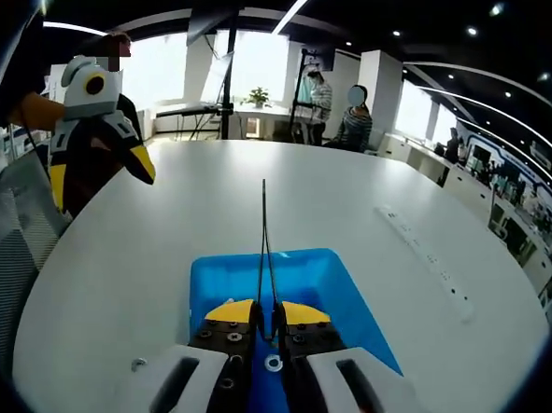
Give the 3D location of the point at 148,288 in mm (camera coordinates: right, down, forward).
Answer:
(-128, 82, 155)

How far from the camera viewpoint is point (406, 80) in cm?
327.3

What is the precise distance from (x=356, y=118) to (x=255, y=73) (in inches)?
102.00

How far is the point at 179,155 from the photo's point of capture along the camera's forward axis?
0.50 m

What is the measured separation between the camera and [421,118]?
3.73m

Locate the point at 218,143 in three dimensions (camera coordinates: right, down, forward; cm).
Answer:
(-19.6, -21.9, 63.2)

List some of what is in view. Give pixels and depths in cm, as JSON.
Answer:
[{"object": "small washer", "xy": [273, 363], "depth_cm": 11.7}]

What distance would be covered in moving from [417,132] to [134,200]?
5.66 m

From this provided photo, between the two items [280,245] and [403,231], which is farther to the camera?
[403,231]

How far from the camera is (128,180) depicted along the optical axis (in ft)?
1.11

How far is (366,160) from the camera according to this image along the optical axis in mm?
712

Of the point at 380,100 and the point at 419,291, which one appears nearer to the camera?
the point at 419,291

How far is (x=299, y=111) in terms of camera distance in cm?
189.3

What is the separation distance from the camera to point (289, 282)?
174mm

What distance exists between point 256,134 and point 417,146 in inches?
108.14

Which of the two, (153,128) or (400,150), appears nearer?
(400,150)

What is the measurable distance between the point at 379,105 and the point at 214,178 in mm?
4153

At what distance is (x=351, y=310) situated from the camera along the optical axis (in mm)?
131
